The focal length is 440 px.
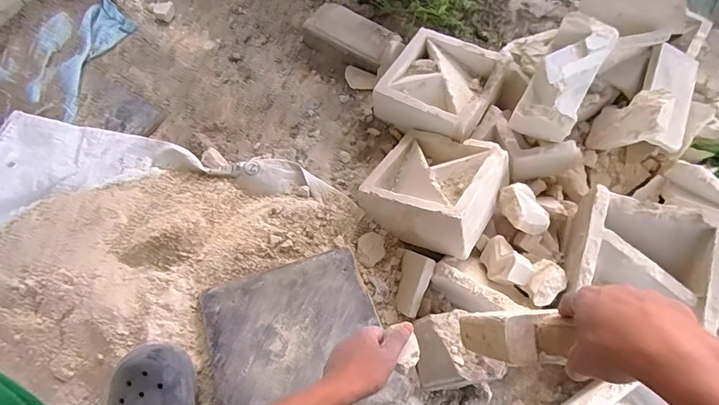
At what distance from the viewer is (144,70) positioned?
3.120ft

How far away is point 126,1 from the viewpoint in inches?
41.03

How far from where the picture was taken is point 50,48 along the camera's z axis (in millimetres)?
931

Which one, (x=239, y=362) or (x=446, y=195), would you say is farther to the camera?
(x=446, y=195)

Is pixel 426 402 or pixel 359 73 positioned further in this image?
pixel 359 73

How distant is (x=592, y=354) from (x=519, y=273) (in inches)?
15.52

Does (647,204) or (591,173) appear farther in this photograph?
(591,173)

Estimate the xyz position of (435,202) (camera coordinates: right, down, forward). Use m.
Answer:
(0.121, 0.001, 0.695)

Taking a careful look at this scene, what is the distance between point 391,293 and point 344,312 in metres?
0.108

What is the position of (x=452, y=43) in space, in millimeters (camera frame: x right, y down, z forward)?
(188, -322, 887)

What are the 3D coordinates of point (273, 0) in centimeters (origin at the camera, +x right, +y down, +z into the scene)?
(-21.3, -50.1, 108.7)

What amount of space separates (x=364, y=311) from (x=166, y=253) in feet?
1.060

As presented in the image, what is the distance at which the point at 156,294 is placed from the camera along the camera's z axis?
25.87 inches

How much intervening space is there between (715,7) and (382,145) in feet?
3.331

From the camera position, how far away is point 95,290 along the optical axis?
2.138 ft

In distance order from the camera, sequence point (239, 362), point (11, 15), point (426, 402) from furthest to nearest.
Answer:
point (11, 15) > point (426, 402) > point (239, 362)

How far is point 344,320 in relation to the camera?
653mm

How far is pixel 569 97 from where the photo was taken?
0.748 meters

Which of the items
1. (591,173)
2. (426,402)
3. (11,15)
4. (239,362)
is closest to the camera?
(239,362)

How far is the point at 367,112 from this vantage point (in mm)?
917

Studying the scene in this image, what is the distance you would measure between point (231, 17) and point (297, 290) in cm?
72.6

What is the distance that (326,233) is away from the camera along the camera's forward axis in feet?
2.485

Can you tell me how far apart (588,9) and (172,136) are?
0.890 meters
